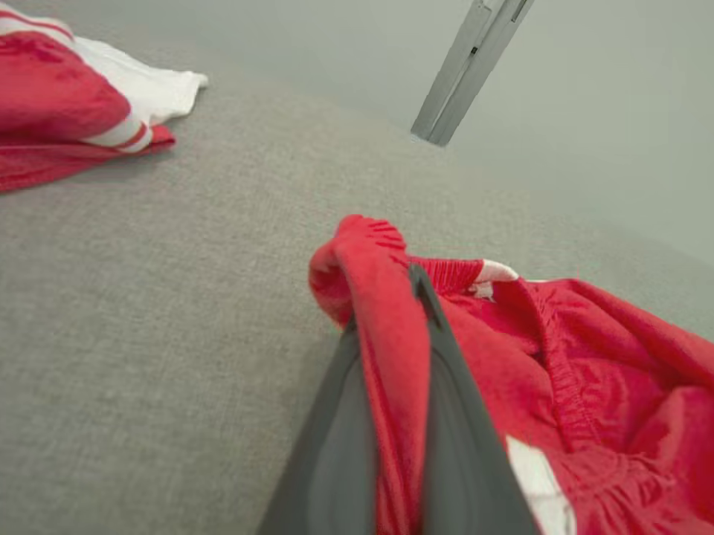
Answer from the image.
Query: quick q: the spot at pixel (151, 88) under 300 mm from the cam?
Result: Yes
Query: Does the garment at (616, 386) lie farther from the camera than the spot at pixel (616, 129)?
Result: No
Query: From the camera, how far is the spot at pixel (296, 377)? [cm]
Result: Maybe 15.2 cm.
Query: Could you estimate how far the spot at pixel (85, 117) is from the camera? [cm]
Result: About 15.6 cm from the camera.
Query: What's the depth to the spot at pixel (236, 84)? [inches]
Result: It's about 11.4 in away.
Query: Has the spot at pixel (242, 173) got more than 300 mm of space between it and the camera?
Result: No
